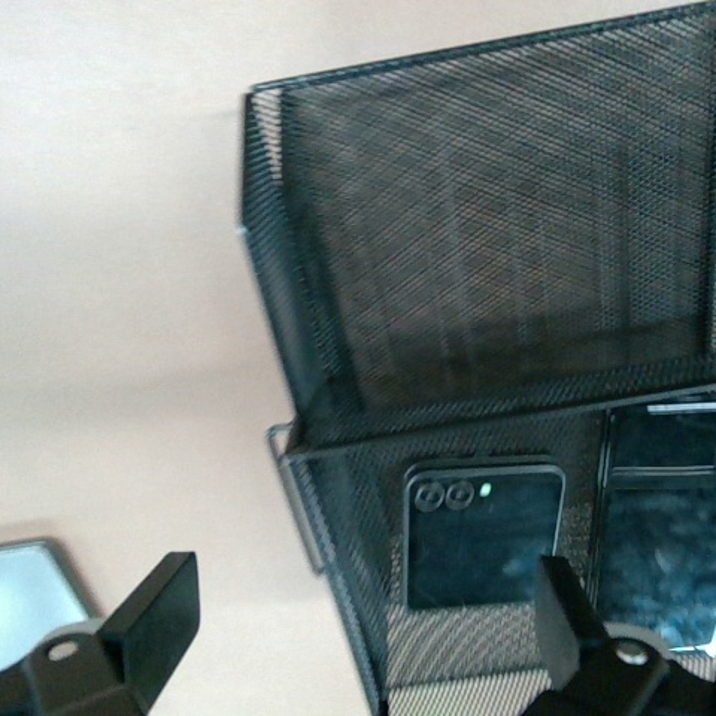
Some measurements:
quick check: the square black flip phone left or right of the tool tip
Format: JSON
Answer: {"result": "right"}
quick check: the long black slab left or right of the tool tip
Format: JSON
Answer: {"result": "right"}
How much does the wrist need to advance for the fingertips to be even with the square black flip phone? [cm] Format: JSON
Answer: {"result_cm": 9.9}
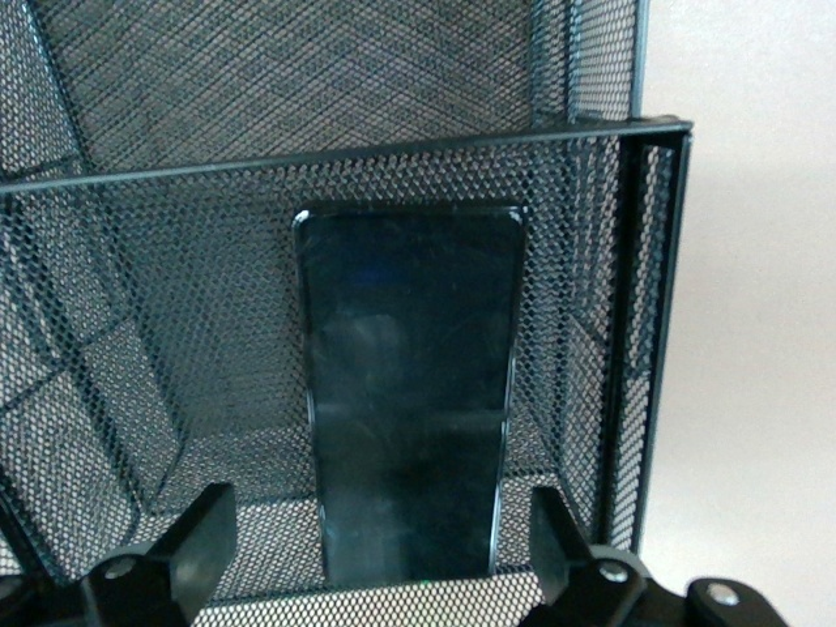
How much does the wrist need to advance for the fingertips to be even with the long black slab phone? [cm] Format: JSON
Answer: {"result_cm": 1.1}
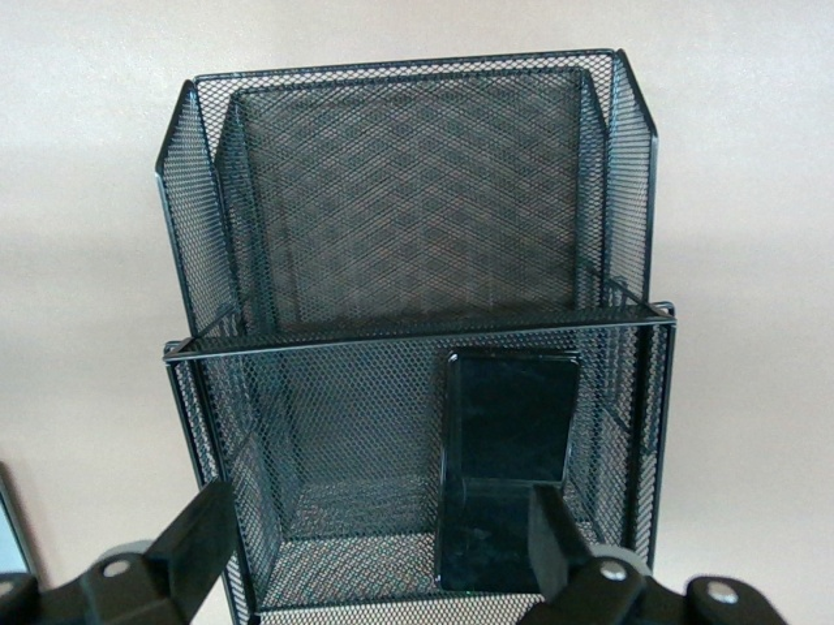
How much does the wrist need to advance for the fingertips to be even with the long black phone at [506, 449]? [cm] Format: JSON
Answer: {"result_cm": 10.9}
